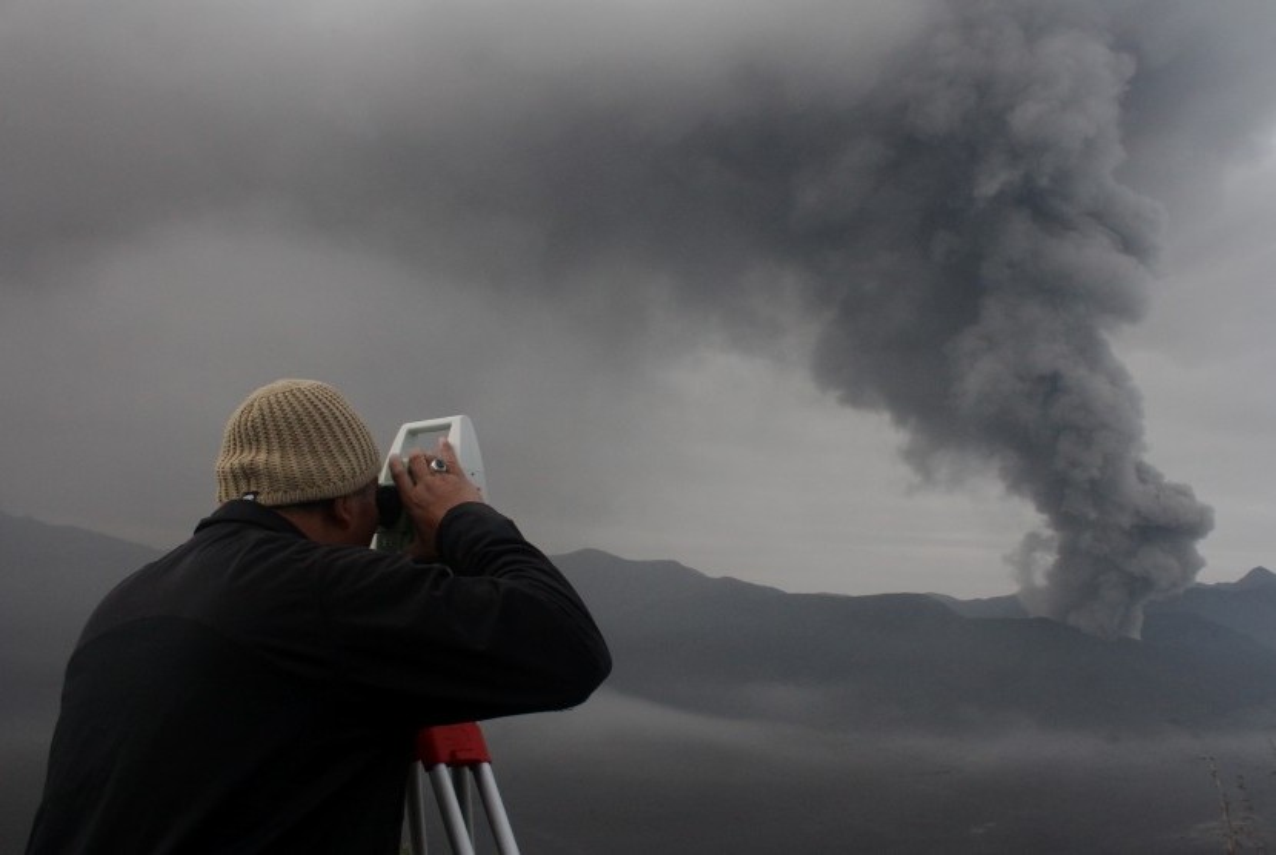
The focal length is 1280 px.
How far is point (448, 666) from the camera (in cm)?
157.9
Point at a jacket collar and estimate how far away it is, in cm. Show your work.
Position in the image: (249, 517)
Edge pixels: (200, 520), (300, 529)
Apparent size = √((300 − 200)² + (529 − 520)²) = 100 px
Physical size ≈ 13.3 cm
Depth = focal length × physical size ÷ apparent size = 1280 × 13.3 ÷ 100 = 170.2 cm
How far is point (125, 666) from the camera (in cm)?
158.8
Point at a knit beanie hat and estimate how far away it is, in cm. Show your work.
Position in the image: (294, 446)
Edge pixels: (217, 455), (371, 437)
Apparent size = √((371 − 217)² + (455 − 437)²) = 155 px
Physical size ≈ 21.2 cm
Depth = focal length × physical size ÷ apparent size = 1280 × 21.2 ÷ 155 = 175.1 cm
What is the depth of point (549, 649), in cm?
161.1
